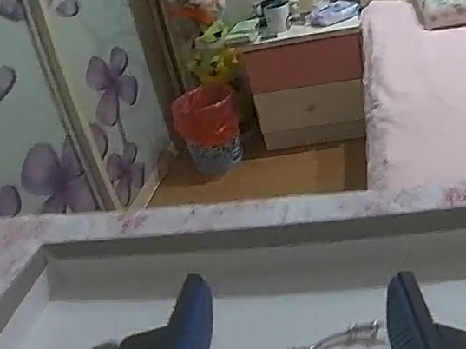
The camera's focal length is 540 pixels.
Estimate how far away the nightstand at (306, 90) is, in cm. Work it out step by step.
True size ≈ 46.2 cm
Opposite edges: (297, 25), (314, 143)
Apparent size = sqrt((314 - 297)^2 + (143 - 25)^2) = 119 px
Distance from the camera = focal length * true size / apparent size = 540 * 46.2 / 119 = 209.6 cm
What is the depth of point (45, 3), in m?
1.419
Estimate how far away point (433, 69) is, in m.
1.373
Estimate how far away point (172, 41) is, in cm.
221.2
